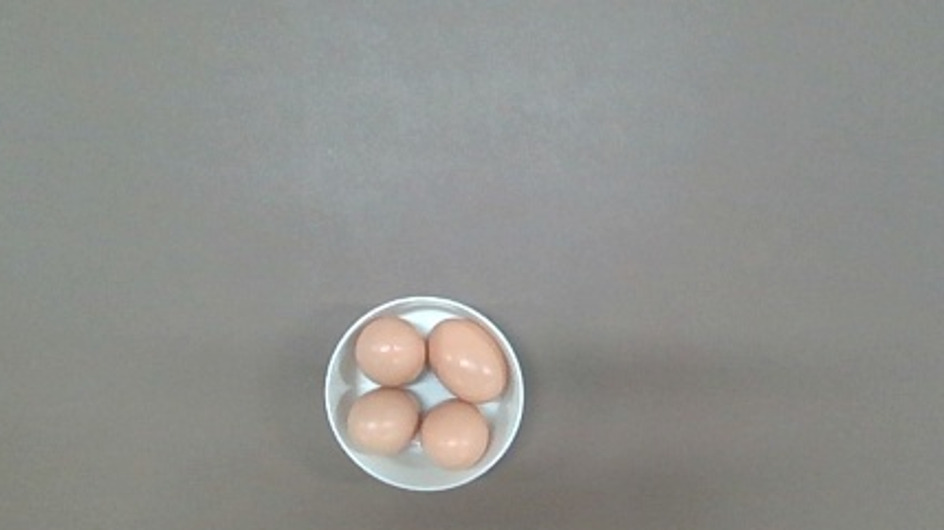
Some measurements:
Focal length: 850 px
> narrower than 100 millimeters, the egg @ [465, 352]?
Yep.
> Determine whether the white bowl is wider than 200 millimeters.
Nope.
